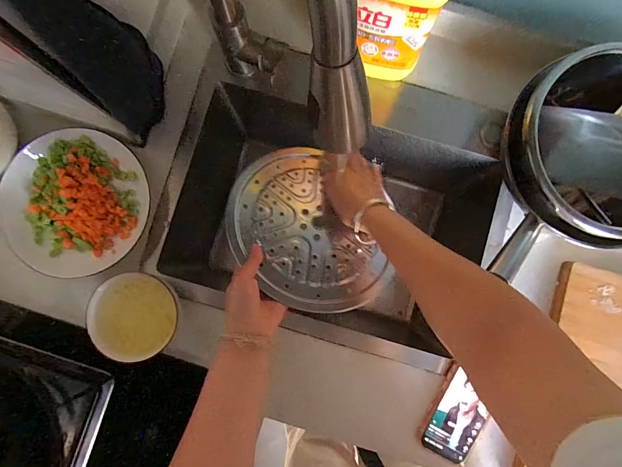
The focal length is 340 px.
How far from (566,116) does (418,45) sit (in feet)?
0.806

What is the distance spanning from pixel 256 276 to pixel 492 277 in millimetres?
254

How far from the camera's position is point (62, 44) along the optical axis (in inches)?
13.57

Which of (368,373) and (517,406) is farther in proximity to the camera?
(368,373)

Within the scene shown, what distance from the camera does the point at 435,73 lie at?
54.7 centimetres

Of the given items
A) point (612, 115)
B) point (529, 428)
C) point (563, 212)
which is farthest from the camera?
point (612, 115)

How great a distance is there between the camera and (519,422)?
26.0 cm

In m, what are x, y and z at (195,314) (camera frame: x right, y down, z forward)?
(-0.170, 0.120, 0.504)

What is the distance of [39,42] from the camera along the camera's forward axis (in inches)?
12.88

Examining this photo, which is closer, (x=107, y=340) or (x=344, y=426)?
(x=107, y=340)

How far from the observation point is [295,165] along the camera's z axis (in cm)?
51.2

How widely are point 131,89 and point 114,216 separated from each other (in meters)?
0.179

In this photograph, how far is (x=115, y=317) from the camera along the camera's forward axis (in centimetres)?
43.8

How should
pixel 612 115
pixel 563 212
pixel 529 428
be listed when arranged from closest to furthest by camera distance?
pixel 529 428
pixel 563 212
pixel 612 115

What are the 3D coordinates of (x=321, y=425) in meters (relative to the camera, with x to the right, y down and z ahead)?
(0.015, 0.277, 0.494)

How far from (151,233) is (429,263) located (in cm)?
39.1

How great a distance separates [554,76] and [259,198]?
1.284 feet

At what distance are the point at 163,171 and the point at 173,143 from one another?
1.86 inches

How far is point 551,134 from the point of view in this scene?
19.57 inches

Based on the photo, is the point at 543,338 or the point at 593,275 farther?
the point at 593,275

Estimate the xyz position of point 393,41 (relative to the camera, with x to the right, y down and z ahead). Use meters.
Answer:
(0.104, -0.242, 0.429)

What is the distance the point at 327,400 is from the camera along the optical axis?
1.643 feet

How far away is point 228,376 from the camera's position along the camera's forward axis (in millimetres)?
343
